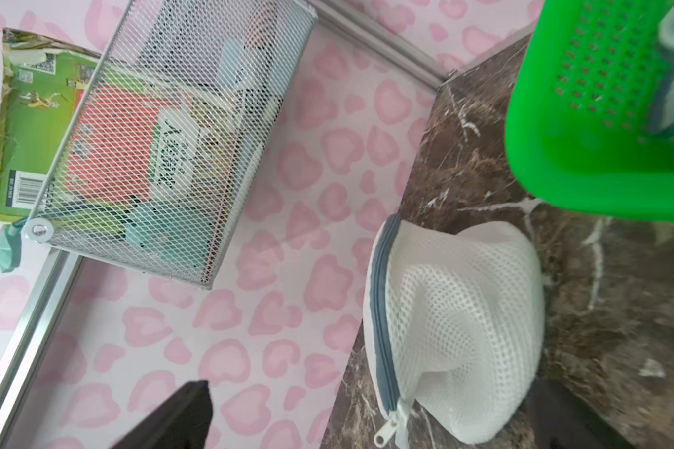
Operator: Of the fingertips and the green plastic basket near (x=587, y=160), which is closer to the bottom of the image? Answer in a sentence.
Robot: The fingertips are closer to the bottom edge than the green plastic basket near (x=587, y=160).
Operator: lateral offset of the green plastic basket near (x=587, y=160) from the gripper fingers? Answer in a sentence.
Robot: The sideways correction needed to align the end effector with the green plastic basket near (x=587, y=160) is 12.2 cm right.
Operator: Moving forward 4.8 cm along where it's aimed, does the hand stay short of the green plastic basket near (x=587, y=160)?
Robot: yes
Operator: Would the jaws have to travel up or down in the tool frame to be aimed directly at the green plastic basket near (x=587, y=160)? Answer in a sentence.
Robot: In the gripper's own frame, the vertical direction toward the green plastic basket near (x=587, y=160) is up.
